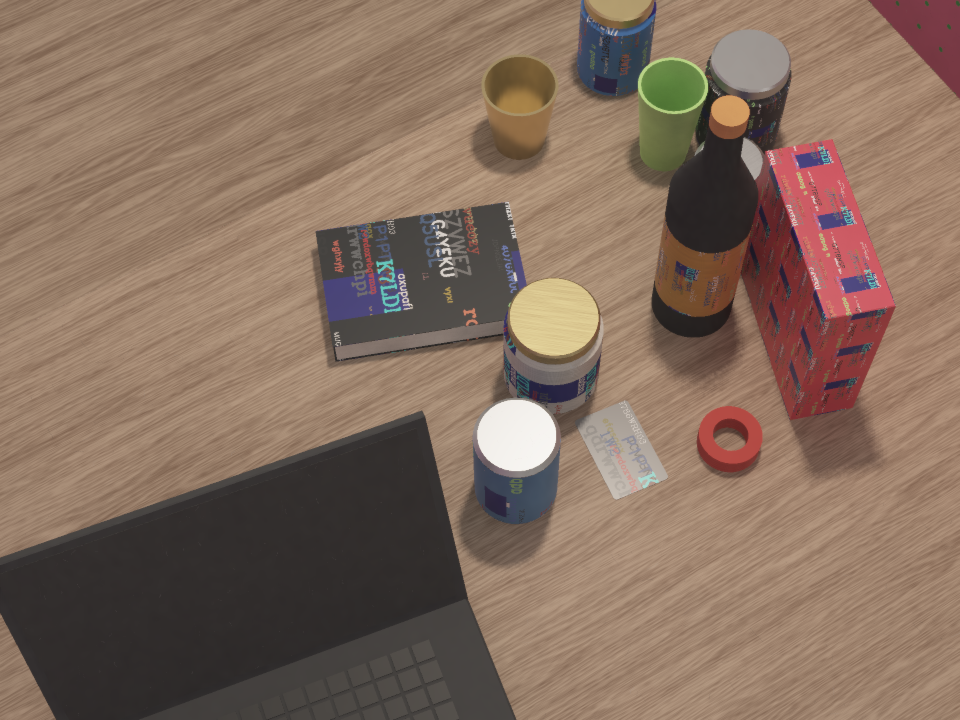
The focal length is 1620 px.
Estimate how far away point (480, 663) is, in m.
1.37
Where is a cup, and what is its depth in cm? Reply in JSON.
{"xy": [519, 95], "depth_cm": 161.6}
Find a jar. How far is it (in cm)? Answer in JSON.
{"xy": [553, 344], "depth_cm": 139.9}
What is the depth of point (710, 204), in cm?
134.5
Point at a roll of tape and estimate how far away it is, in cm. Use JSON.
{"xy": [735, 422], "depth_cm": 146.8}
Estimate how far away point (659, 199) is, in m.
1.60
